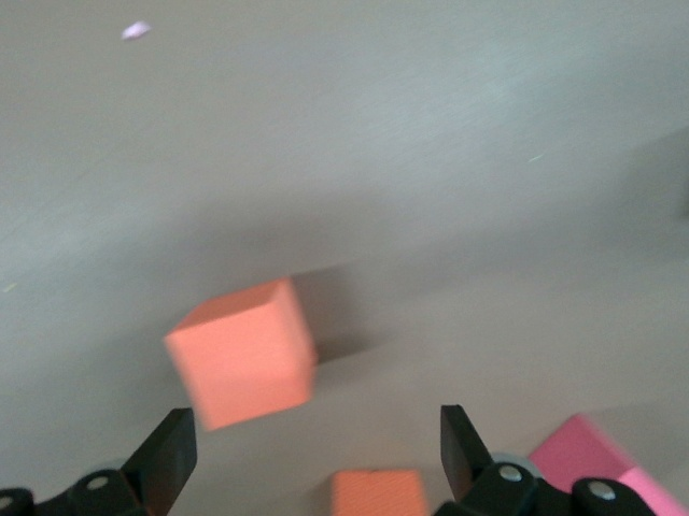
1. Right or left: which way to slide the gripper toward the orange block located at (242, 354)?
left
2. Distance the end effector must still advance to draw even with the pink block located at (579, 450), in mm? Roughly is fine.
roughly 104 mm
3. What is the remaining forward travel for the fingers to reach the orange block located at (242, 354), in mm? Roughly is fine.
roughly 61 mm
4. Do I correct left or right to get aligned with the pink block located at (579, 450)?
right
